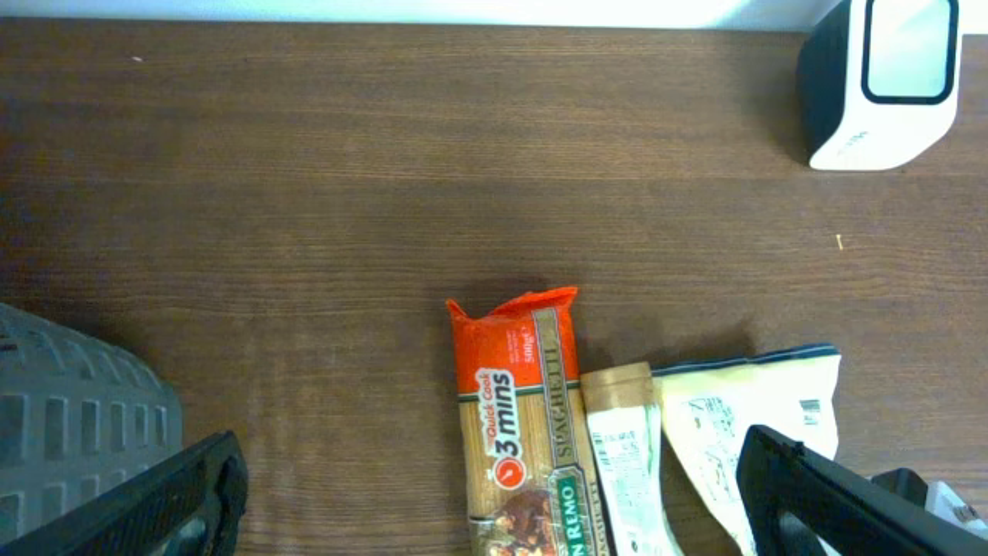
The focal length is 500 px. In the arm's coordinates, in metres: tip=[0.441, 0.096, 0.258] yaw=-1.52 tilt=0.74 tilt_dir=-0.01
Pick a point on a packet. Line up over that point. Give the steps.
Packet: pixel (533, 496)
Where the gripper would land: (470, 432)
Gap right in the image ≈ 0.040 m
Gap up in the image ≈ -0.038 m
Image right, in the arm's axes = (cos(yaw), sin(yaw)) = (cos(-1.52), sin(-1.52)) = (0.051, -0.999)
Image up, in the arm's axes = (-sin(yaw), cos(yaw)) = (0.999, 0.051)
Move = gap right × image right + gap up × image up = 0.040 × (0.051, -0.999) + (-0.038) × (0.999, 0.051) = (-0.036, -0.042) m
Goal = tip + move = (0.441, 0.096) + (-0.036, -0.042) = (0.405, 0.054) m
Length of the move = √((-0.036)² + (-0.042)²) = 0.055 m
Already lined up (within 0.02 m)? 0.055 ≥ 0.02, so no
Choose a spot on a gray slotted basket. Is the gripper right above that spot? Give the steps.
Gray slotted basket: pixel (90, 411)
Where the gripper would land: (470, 432)
Gap right in the image ≈ -0.183 m
Gap up in the image ≈ 0.008 m
Image right, in the arm's axes = (cos(yaw), sin(yaw)) = (cos(-1.52), sin(-1.52)) = (0.051, -0.999)
Image up, in the arm's axes = (-sin(yaw), cos(yaw)) = (0.999, 0.051)
Move = gap right × image right + gap up × image up = -0.183 × (0.051, -0.999) + 0.008 × (0.999, 0.051) = (-0.001, 0.183) m
Goal = tip + move = (0.441, 0.096) + (-0.001, 0.183) = (0.440, 0.279) m
Length of the move = √((-0.001)² + 0.183²) = 0.183 m
Lined up (within 0.02 m)? 0.183 ≥ 0.02, so no
